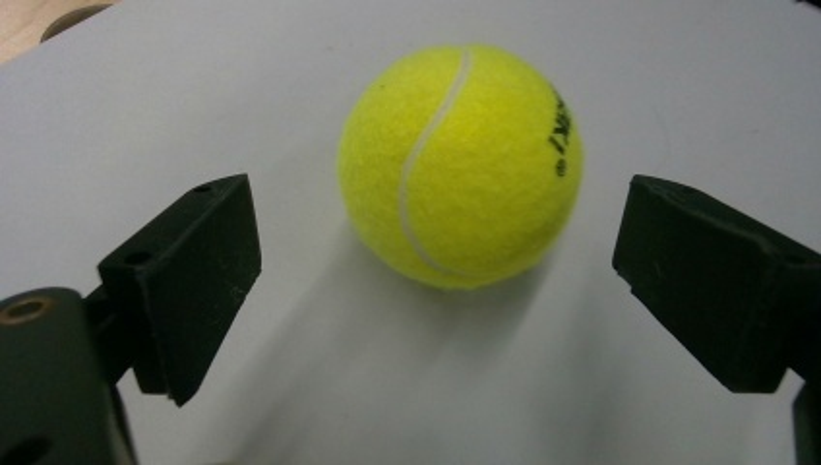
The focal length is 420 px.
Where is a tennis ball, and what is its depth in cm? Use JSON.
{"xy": [459, 159], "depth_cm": 9.1}
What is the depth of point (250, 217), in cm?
9.2
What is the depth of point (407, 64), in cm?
10.3
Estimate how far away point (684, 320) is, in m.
0.08
